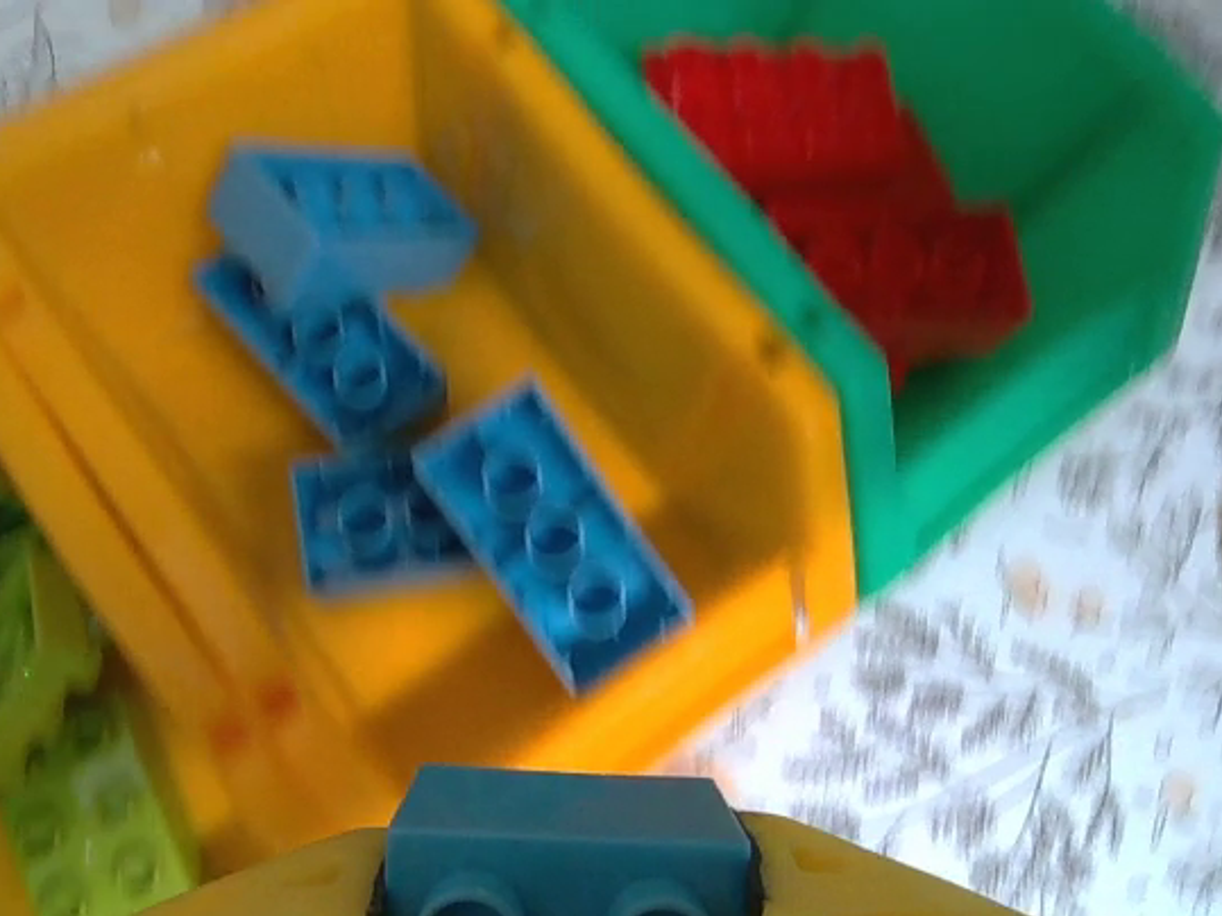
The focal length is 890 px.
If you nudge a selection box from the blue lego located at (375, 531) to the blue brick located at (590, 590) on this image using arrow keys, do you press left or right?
Right
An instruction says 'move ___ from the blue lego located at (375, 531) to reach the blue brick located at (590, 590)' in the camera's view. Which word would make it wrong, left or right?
Left
